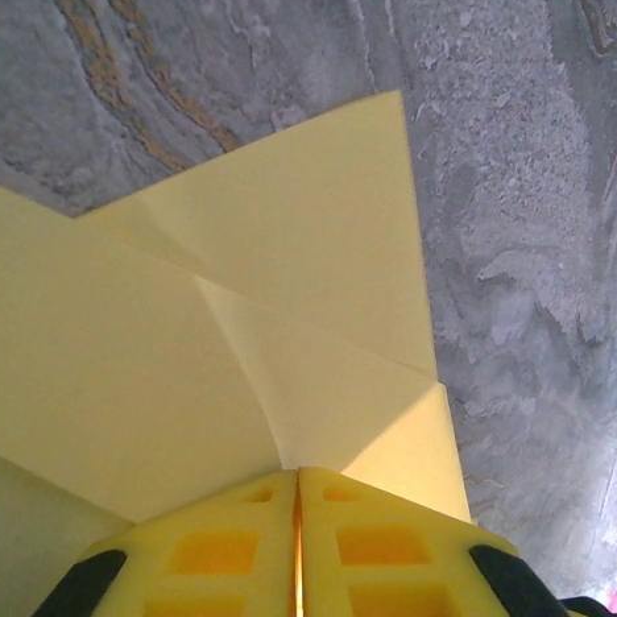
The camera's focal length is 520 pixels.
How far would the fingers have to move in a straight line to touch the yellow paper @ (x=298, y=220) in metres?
0.049 metres
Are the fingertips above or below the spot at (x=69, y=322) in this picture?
below
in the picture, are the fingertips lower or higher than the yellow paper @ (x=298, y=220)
lower
